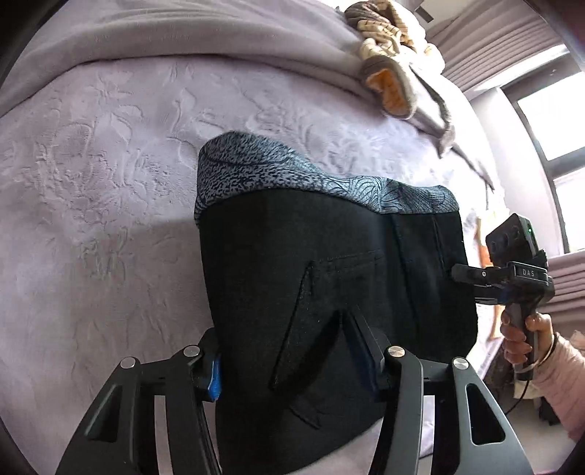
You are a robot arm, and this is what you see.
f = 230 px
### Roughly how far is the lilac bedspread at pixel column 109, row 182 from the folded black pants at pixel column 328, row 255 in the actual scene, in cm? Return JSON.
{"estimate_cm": 17.6}

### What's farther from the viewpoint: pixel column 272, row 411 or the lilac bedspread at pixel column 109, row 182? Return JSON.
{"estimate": "lilac bedspread at pixel column 109, row 182"}

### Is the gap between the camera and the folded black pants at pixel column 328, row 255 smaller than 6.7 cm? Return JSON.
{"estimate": false}

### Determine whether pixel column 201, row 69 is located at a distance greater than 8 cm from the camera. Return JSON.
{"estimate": true}

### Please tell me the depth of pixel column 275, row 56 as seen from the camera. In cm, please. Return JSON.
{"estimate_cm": 21.9}

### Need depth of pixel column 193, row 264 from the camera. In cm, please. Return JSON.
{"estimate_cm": 15.1}

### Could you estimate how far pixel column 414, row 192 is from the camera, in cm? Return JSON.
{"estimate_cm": 21.2}

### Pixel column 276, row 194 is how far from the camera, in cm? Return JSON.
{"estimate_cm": 11.7}

